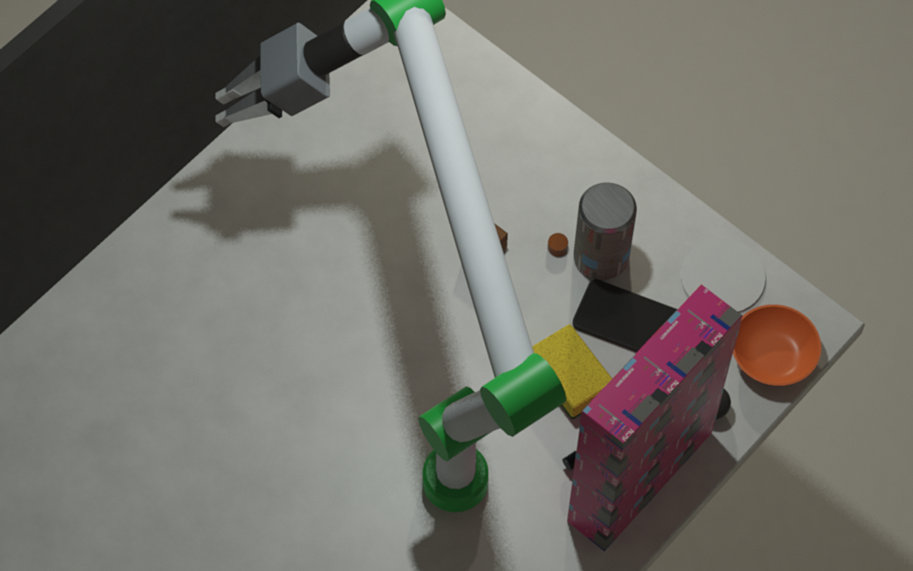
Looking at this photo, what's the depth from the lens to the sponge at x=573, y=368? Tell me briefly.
The sponge at x=573, y=368 is at a depth of 2.65 m.

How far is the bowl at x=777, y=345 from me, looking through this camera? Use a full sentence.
The distance from the camera to the bowl at x=777, y=345 comes out to 2.69 m.

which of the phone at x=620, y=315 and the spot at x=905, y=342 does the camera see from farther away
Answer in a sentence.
Ranking the phone at x=620, y=315 and the spot at x=905, y=342 by depth, the farther comes out as the spot at x=905, y=342.

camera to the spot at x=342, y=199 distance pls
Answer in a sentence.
From the look of it, the spot at x=342, y=199 is 2.78 m from the camera.

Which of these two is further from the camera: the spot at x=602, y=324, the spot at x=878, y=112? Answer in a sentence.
Between the spot at x=878, y=112 and the spot at x=602, y=324, the one that lies farther from the camera is the spot at x=878, y=112.

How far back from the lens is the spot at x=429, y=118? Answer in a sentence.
The distance from the camera to the spot at x=429, y=118 is 2.38 m.

